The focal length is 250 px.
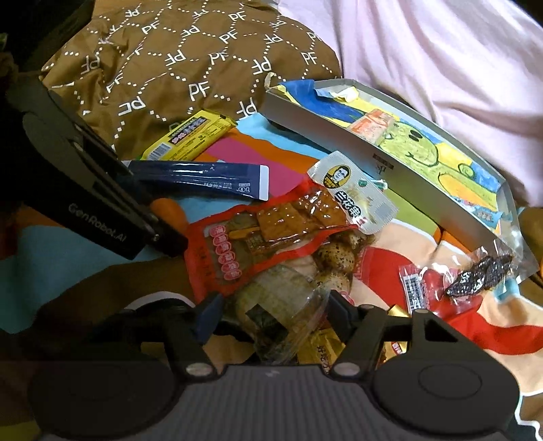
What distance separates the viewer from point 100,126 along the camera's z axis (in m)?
0.212

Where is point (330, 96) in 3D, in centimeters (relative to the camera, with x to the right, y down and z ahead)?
(9.3, -22.8, 35.6)

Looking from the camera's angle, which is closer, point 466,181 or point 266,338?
point 266,338

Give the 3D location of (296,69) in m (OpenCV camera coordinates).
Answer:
(0.036, -0.259, 0.327)

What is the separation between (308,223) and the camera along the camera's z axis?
0.614 ft

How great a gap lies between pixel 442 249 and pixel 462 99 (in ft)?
1.068

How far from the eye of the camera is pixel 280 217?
0.194 m

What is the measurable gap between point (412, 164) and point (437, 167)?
61mm

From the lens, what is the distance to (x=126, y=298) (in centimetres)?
12.8

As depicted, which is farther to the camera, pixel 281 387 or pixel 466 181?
pixel 466 181

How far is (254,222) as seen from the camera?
197 millimetres

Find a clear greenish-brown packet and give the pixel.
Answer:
(282,305)

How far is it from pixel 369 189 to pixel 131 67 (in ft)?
1.171

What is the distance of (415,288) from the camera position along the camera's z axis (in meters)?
0.175

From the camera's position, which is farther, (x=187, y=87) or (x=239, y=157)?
(x=187, y=87)

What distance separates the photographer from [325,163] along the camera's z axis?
20.8 centimetres

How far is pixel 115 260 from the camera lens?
0.486 feet

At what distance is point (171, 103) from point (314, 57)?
0.821 feet
